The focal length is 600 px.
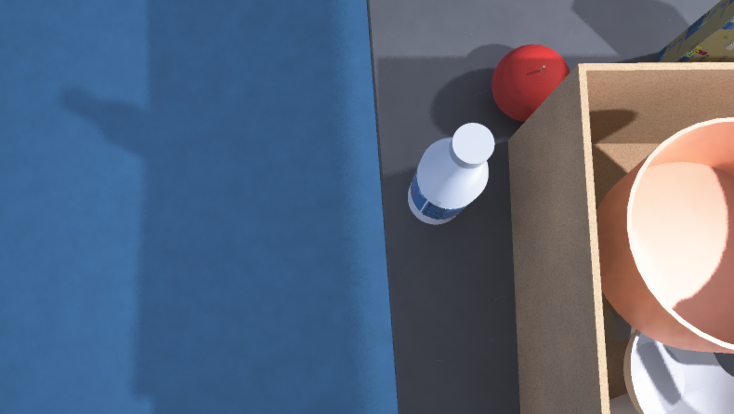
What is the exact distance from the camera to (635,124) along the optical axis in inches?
23.06

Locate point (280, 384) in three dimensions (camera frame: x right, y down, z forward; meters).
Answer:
(-0.221, 0.451, 1.518)

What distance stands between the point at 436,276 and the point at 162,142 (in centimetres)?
118.5

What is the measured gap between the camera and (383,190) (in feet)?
2.149

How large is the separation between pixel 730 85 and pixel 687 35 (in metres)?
0.158

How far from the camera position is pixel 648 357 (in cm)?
55.7

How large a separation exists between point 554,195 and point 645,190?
0.089 metres

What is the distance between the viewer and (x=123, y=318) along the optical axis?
1541mm

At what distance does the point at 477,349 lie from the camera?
2.065 feet

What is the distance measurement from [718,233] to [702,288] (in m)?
0.051

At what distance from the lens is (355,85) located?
1639mm

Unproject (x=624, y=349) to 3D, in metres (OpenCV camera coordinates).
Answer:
(0.268, 0.148, 0.627)

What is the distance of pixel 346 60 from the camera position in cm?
165.0

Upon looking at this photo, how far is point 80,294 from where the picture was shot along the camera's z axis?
5.083ft

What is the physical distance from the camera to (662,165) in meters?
0.532

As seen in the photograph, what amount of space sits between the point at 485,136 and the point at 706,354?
324 mm

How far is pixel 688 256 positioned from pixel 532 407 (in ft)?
0.649

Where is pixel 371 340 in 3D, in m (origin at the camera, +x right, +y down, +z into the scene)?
(0.010, 0.343, 1.536)
